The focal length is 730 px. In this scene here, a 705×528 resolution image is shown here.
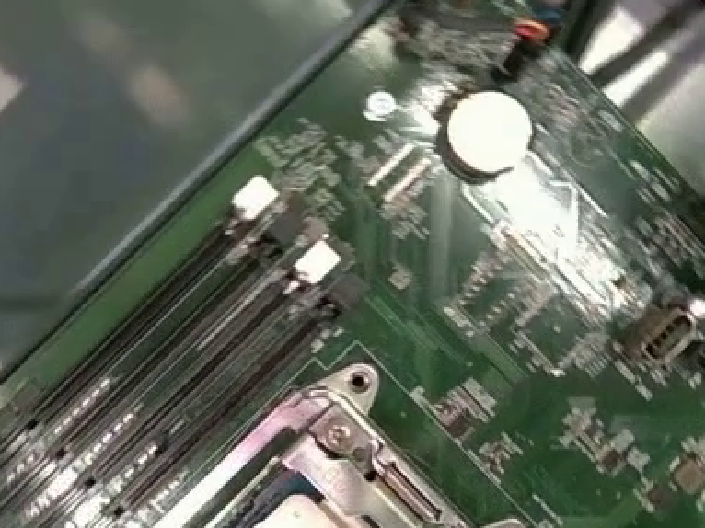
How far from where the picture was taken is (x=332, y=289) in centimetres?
16.8

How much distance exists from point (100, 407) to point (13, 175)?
94mm

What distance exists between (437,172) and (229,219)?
5.4cm

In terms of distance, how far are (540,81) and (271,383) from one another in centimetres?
10.3

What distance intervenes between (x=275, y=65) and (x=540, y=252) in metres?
0.082

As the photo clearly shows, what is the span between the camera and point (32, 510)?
0.173 m

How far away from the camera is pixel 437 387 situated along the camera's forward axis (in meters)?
0.187

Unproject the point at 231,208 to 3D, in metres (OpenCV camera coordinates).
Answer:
(-0.028, -0.013, 0.171)

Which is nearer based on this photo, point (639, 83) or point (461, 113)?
point (461, 113)

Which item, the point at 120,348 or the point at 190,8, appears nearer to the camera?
the point at 190,8

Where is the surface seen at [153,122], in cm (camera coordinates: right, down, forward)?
(-3.4, -2.4, 12.6)

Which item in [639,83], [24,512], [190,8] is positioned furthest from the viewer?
[639,83]

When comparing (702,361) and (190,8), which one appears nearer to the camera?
(190,8)

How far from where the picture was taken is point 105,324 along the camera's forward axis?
0.178 meters

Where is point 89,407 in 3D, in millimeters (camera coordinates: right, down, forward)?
(-66, 36, 175)

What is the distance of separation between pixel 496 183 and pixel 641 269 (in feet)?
0.143

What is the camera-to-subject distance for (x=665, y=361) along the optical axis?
0.584 ft

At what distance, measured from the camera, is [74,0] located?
0.076 meters

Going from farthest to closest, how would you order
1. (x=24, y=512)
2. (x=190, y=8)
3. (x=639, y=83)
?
(x=639, y=83), (x=24, y=512), (x=190, y=8)

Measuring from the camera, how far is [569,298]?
0.192 meters

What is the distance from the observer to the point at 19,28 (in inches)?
2.82

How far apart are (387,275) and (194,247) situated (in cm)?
4.9

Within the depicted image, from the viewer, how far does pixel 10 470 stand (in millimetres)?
173
